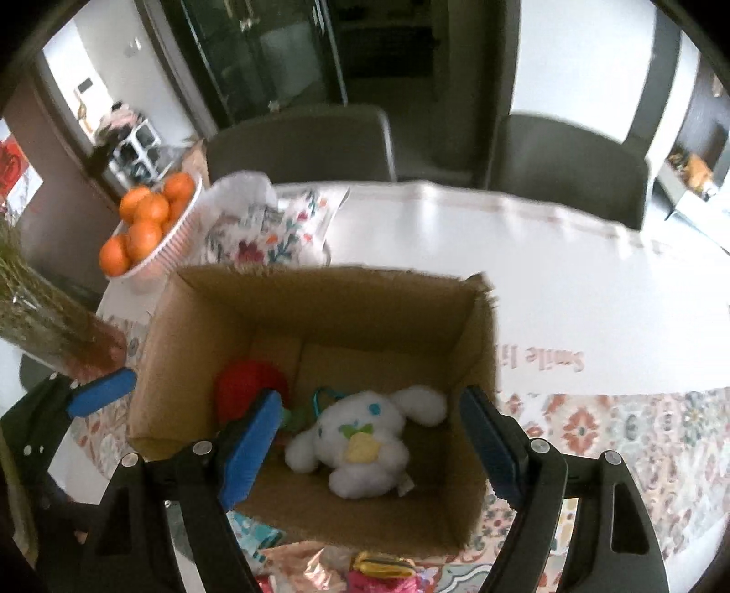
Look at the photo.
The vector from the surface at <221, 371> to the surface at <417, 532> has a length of 23.1 centimetres.
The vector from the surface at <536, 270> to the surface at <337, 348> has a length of 26.9 centimetres.
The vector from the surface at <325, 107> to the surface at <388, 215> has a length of 21.9 centimetres.
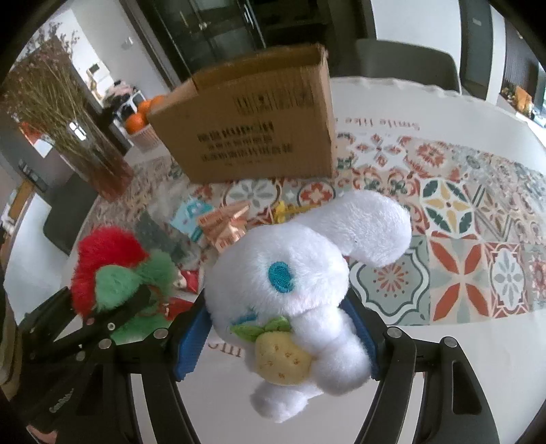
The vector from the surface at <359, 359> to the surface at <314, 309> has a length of 2.7 centimetres.
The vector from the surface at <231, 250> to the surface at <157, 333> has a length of 5.1 centimetres.
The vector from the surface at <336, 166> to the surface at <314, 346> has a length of 26.3 centimetres.
